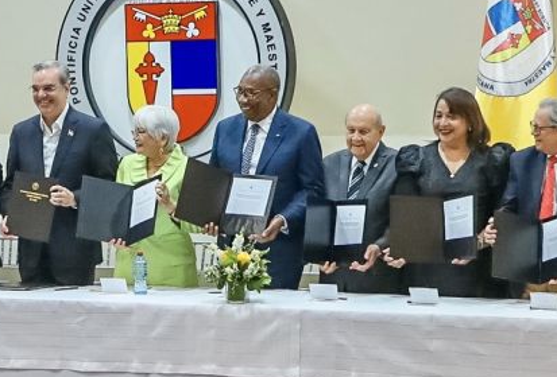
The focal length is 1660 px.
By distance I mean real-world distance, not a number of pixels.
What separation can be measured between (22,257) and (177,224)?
733 mm

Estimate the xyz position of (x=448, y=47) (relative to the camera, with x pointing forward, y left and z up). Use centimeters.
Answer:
(864, -88, 73)

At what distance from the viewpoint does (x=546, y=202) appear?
22.7ft

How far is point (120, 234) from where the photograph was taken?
6.79 metres

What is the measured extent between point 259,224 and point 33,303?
981 mm

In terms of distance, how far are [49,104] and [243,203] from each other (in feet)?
3.76

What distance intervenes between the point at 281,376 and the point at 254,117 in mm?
1459

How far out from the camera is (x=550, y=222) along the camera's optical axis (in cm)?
650

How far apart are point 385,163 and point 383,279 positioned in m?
0.50

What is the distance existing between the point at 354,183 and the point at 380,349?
1086 mm

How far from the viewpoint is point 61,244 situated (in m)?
7.38

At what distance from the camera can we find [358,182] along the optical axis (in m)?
7.16

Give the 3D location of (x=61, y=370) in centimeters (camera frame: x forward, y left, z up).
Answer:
(662, 87, -74)

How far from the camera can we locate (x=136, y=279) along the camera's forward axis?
6.91 m

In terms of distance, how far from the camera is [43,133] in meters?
7.53

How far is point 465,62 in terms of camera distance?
8616mm

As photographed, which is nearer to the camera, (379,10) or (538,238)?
(538,238)

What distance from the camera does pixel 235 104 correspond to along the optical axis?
893 centimetres

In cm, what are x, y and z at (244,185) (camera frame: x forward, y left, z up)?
(683, 14, 1)

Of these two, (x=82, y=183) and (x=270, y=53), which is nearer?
(x=82, y=183)
